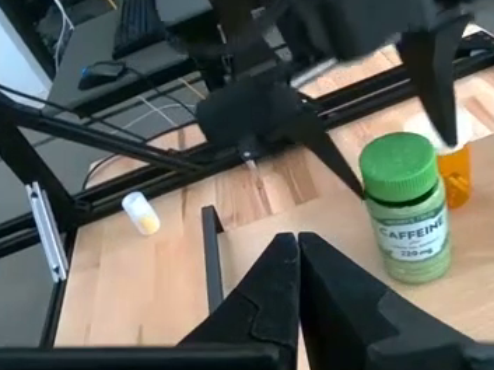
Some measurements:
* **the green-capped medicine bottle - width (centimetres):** 4.5
